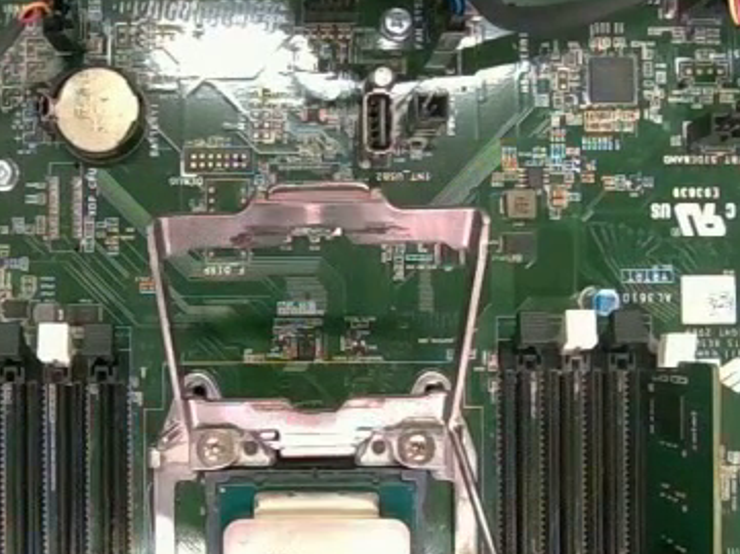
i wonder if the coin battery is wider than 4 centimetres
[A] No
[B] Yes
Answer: [A]
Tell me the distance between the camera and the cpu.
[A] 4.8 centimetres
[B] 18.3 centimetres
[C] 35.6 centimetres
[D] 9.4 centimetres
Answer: [B]
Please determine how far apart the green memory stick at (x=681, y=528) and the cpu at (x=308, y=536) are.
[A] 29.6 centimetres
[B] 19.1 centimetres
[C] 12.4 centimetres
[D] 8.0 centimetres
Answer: [D]
